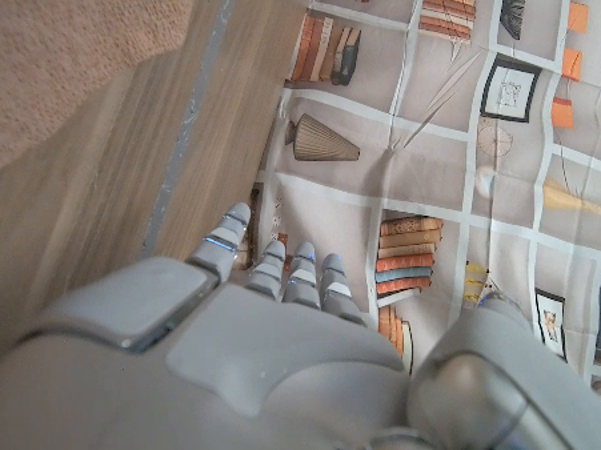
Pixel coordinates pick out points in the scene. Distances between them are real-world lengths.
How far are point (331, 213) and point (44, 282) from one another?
402 mm

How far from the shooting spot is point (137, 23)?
0.157m

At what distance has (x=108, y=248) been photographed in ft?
0.651

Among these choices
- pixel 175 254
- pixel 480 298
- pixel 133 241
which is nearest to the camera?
pixel 133 241

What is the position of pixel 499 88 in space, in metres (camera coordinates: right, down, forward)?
(0.380, -0.240, 0.532)

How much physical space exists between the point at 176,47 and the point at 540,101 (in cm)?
64.8

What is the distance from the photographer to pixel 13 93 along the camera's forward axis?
123 mm

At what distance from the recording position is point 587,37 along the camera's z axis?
53.5 cm

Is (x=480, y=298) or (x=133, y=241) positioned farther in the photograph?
(x=480, y=298)

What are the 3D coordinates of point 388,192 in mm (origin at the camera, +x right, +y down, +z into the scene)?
(158, -53, 511)

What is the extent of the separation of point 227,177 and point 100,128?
21.3 cm

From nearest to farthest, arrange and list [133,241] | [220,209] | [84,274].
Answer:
[84,274] → [133,241] → [220,209]

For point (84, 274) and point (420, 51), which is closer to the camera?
point (84, 274)

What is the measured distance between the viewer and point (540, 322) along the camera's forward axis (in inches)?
18.08

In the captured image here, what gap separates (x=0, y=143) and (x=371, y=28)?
57.6 centimetres

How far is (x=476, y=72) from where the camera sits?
53.0 cm

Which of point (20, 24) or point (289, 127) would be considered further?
point (289, 127)

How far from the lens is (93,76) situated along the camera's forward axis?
151mm

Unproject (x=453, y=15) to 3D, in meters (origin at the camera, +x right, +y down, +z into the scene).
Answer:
(0.293, -0.367, 0.543)

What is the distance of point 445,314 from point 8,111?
1.783ft

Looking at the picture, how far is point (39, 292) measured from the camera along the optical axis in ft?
0.517

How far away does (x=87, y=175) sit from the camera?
0.168 meters

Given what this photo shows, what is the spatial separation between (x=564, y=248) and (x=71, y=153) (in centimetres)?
69.0
